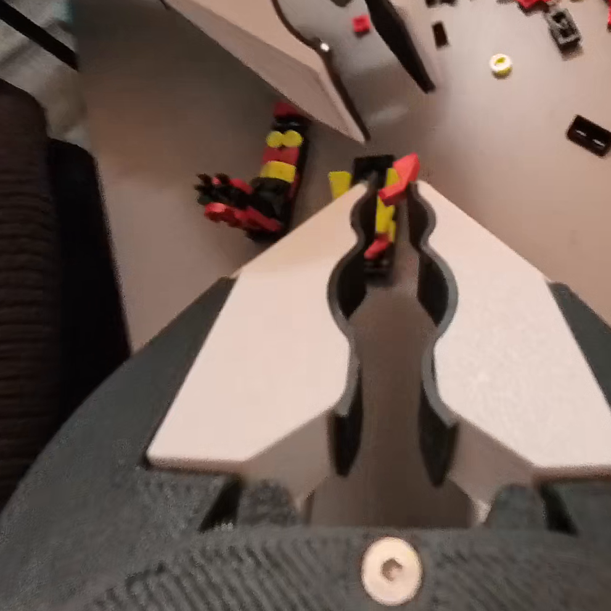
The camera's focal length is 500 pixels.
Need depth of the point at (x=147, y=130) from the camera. 271 mm
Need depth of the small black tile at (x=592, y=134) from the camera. 151 mm
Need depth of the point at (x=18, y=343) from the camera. 204 mm
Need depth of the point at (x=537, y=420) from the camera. 68 mm
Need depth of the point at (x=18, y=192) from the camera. 223 mm
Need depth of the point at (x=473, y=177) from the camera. 172 mm
